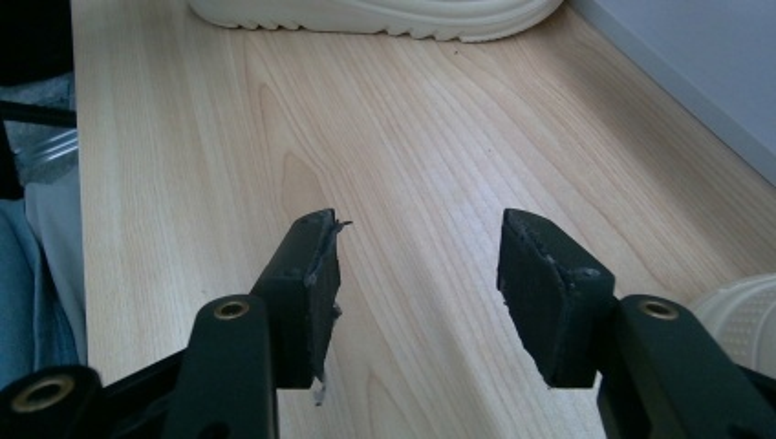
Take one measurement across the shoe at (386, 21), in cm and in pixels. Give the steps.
Physical size ≈ 22.6 cm
Edge pixels: (207, 21), (540, 21)
Size in pixels = 540 - 207 = 333 px
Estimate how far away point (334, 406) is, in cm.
16.8
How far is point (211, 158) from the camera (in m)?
0.23
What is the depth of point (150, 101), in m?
0.26
